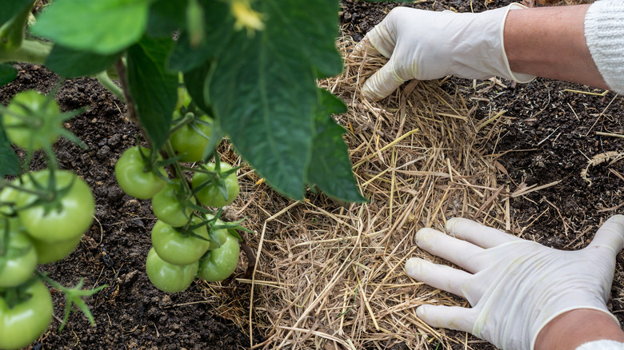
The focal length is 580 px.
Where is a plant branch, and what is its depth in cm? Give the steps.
Location: (129, 98)
Edge pixels: (117, 61), (150, 146)
Size in the image = √((150 − 117)² + (146 − 61)²) = 91 px
Physical size ≈ 7.5 cm
Depth = focal length × physical size / size in the image = 580 × 7.5 / 91 = 47.8 cm
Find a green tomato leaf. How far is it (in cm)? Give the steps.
Location: (153, 87)
Edge pixels: (147, 38), (159, 149)
Size in the image = √((159 − 147)² + (149 − 38)²) = 112 px
Physical size ≈ 8.7 cm
Depth = focal length × physical size / size in the image = 580 × 8.7 / 112 = 45.1 cm
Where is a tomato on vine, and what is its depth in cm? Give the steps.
Location: (56, 206)
Edge pixels: (17, 200), (94, 211)
Size in the image = √((94 − 17)² + (211 − 200)²) = 78 px
Physical size ≈ 5.6 cm
Depth = focal length × physical size / size in the image = 580 × 5.6 / 78 = 41.6 cm
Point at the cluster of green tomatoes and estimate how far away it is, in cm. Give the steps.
Location: (184, 204)
Edge pixels: (182, 93), (194, 279)
Size in the image = √((194 − 182)² + (279 − 93)²) = 186 px
Physical size ≈ 18.8 cm
Depth = focal length × physical size / size in the image = 580 × 18.8 / 186 = 58.6 cm
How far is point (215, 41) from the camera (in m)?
0.356
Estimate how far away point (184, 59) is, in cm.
35.8
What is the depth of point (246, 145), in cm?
37.1
